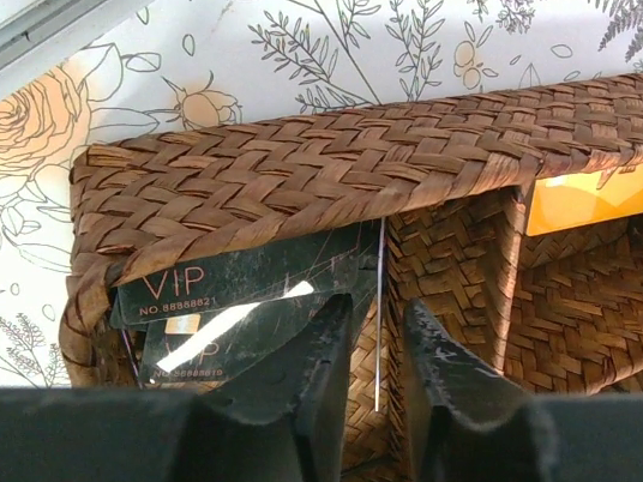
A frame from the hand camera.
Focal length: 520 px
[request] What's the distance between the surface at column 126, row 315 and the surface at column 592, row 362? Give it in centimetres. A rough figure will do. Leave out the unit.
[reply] 17
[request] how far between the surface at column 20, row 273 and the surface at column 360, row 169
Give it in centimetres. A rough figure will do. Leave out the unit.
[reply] 12
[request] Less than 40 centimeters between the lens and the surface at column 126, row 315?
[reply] Yes.
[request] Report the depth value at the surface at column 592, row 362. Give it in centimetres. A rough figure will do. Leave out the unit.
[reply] 19
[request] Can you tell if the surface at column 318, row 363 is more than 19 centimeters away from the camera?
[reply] No.
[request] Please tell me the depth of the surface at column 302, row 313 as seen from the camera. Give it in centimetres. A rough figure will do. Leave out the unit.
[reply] 20
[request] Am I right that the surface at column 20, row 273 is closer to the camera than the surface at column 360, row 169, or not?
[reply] No.
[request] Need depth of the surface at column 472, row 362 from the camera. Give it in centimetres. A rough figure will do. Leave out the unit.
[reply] 9
